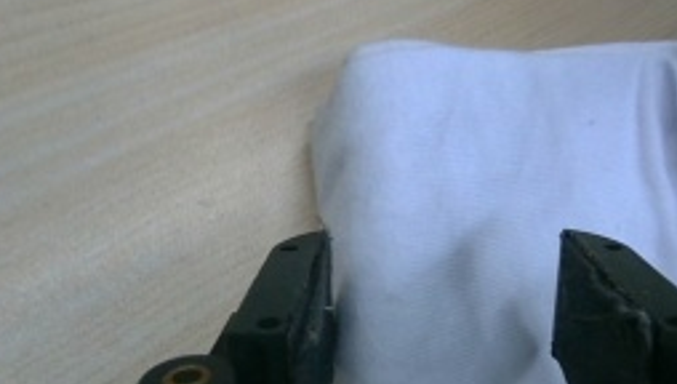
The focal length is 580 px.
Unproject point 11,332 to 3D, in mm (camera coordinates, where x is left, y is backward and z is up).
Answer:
(58, -109, -26)

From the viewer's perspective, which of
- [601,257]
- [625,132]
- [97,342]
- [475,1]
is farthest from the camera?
[475,1]

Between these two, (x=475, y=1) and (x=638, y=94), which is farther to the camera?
(x=475, y=1)

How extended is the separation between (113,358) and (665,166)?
13.0 cm

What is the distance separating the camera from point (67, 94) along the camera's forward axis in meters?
0.130

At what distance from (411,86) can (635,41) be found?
0.416 feet

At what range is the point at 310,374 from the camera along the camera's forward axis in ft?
0.248

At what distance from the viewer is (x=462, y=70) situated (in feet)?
0.411

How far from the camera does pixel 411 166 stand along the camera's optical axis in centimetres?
10.5

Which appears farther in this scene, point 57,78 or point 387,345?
point 57,78

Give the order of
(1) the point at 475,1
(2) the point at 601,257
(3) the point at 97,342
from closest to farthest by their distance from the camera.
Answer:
(2) the point at 601,257
(3) the point at 97,342
(1) the point at 475,1

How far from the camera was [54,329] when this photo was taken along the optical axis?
11.1cm

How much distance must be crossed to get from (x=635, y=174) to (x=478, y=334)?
67mm

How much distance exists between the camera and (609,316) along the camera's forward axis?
7.2cm

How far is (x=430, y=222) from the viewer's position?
3.97 inches

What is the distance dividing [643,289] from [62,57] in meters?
0.124

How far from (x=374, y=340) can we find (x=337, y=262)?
1.6 cm

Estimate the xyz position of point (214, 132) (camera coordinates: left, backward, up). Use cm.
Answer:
(2.8, -13.7, 1.3)

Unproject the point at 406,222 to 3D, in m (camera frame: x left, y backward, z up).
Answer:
(-0.012, -0.100, -0.005)

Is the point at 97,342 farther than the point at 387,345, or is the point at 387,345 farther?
the point at 97,342

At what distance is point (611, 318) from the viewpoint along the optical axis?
0.071 m

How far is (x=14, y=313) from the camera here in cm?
11.1
